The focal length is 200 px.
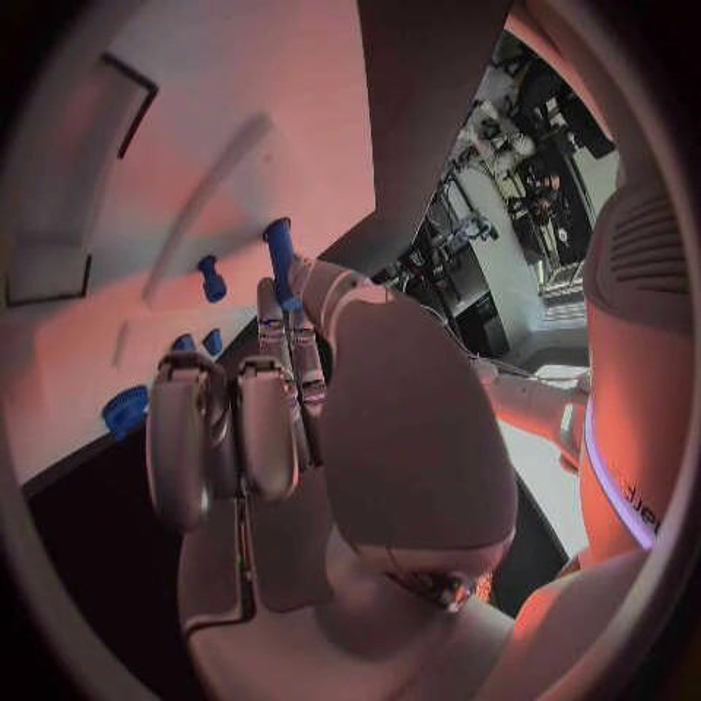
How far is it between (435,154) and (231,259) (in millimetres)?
220

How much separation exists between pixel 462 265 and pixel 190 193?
163.9 centimetres

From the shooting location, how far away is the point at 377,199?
0.191m

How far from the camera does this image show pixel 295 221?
13.6cm

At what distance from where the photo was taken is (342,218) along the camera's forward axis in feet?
0.597

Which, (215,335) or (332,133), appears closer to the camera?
(332,133)

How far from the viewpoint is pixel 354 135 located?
0.095 meters

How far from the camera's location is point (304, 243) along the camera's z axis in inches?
6.81

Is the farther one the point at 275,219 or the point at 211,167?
the point at 275,219

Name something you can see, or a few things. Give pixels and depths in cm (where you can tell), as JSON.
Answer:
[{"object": "blue peg", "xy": [278, 253], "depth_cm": 11.7}, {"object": "board", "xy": [190, 132]}]

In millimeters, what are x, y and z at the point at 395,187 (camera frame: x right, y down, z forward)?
(55, -144, 188)

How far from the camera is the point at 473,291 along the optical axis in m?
1.344

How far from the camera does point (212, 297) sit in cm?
9.9

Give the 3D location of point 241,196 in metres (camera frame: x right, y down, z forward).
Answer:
(-0.054, -0.064, 0.083)

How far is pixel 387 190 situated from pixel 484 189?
2978 mm

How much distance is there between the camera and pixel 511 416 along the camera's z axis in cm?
32.7

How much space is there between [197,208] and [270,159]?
0.041 metres

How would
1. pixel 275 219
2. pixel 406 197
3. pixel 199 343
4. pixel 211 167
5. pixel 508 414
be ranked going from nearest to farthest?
1. pixel 211 167
2. pixel 275 219
3. pixel 199 343
4. pixel 406 197
5. pixel 508 414
